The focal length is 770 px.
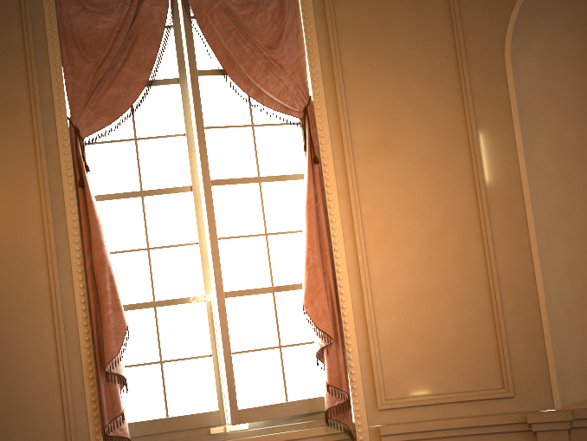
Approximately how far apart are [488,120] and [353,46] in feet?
2.74

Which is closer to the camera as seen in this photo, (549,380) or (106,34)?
(549,380)

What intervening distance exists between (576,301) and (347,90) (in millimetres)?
1657

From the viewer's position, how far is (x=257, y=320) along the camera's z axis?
421 cm

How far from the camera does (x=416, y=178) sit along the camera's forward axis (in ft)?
13.4

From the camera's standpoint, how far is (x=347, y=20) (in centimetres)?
425

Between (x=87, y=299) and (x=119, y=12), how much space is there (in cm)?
154

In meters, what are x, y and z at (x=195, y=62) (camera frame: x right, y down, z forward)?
(-0.54, -0.87, 4.32)

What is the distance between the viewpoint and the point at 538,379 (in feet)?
12.5

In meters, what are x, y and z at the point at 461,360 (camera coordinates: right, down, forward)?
(0.87, 0.73, 3.94)

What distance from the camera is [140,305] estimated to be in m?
4.21

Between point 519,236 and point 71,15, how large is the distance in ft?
8.56

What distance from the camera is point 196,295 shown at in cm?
426

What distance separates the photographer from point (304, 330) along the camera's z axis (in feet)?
14.0

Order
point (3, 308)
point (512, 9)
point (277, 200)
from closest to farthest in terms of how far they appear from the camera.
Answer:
point (3, 308) → point (512, 9) → point (277, 200)

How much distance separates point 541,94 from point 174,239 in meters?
2.15

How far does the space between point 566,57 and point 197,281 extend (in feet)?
7.74

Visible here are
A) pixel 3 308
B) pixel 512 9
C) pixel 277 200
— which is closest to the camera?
pixel 3 308

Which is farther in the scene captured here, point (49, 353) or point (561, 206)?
point (561, 206)

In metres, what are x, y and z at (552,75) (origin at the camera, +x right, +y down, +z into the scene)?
(1.41, -0.78, 4.23)

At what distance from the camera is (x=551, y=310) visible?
3913 millimetres

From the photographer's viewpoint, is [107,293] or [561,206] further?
[561,206]

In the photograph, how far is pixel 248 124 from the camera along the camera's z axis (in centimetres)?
437
